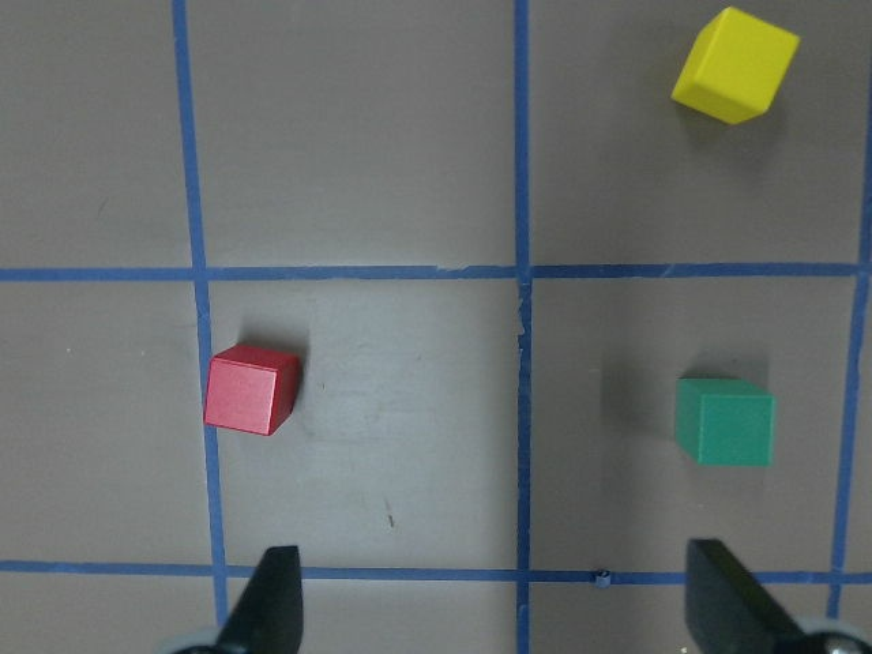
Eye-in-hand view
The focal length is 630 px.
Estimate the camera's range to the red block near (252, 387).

Approx. 429 millimeters

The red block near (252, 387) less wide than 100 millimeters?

Yes

